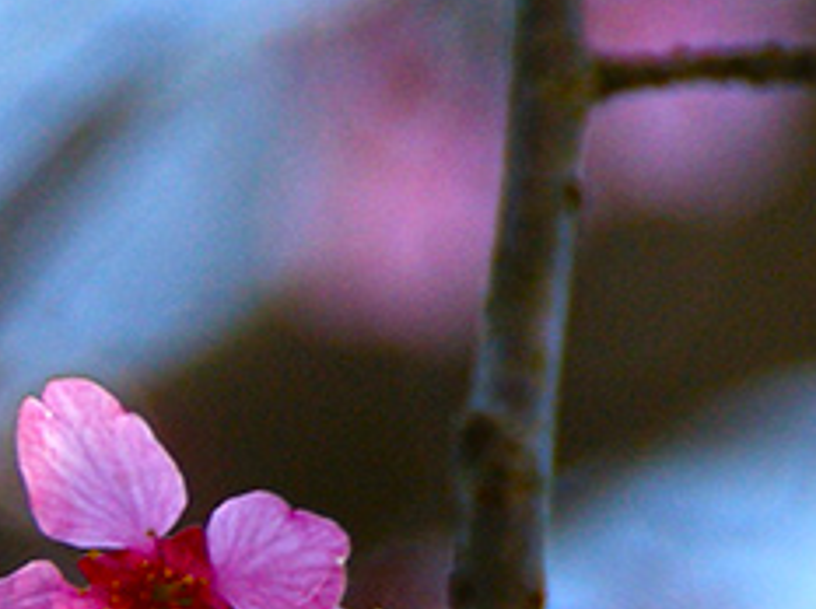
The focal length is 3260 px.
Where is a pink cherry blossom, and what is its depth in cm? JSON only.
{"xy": [141, 600], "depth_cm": 21.5}
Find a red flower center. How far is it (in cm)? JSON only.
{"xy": [159, 603], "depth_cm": 21.4}
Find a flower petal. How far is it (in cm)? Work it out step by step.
Pixel: (96, 470)
Edge pixels: (33, 397), (155, 533)
Size in the image = sqrt((155 - 33)^2 + (533 - 397)^2) = 183 px
Actual size: about 1.2 cm
Depth = focal length * actual size / size in the image = 3260 * 1.2 / 183 = 21.4 cm
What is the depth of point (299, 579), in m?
0.20
